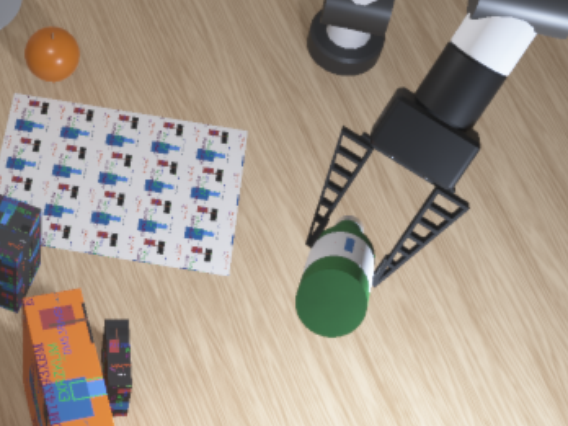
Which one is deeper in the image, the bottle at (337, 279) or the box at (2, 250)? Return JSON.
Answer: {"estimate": "box"}
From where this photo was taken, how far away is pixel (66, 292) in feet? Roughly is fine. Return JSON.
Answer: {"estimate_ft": 4}
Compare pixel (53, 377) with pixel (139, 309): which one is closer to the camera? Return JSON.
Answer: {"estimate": "pixel (53, 377)"}
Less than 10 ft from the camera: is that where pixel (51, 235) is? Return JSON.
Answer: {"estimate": true}
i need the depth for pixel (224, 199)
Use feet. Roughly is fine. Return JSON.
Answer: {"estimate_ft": 5}
